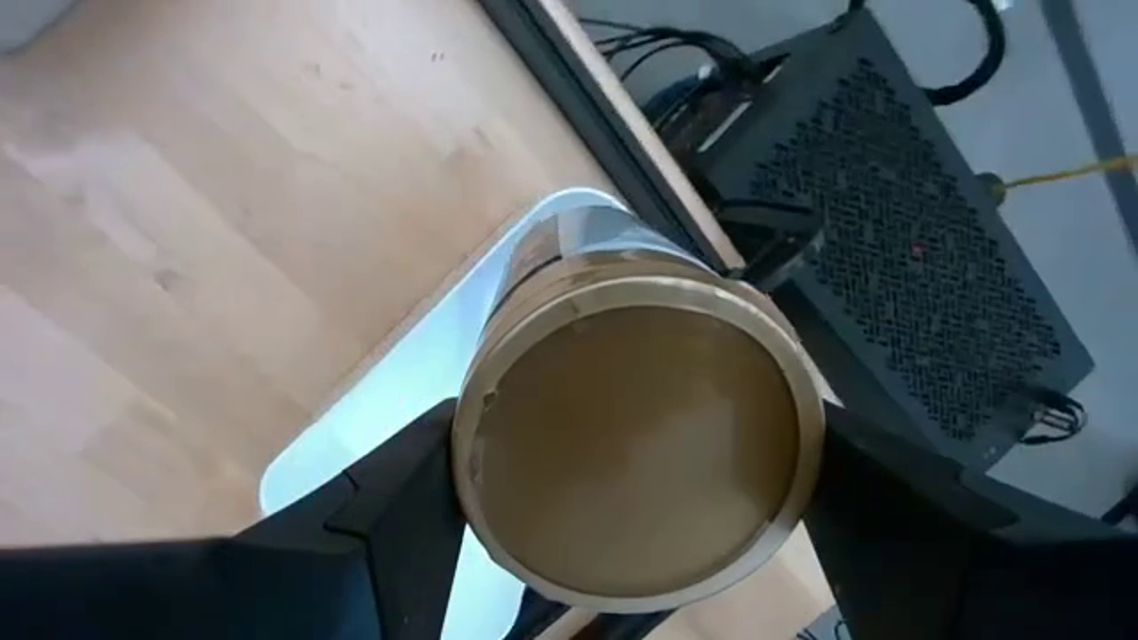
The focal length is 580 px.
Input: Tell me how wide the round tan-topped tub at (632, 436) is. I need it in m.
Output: 0.057 m
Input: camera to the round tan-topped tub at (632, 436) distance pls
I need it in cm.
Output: 8.8 cm
